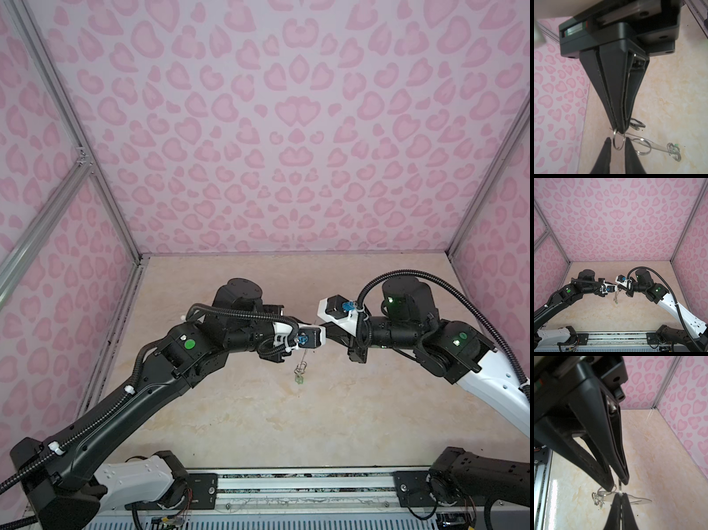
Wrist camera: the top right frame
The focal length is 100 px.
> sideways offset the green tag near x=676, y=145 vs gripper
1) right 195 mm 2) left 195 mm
1)
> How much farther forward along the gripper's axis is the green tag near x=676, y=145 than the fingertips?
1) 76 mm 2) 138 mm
2)
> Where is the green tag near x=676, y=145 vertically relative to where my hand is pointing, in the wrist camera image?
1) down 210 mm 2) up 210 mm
1)
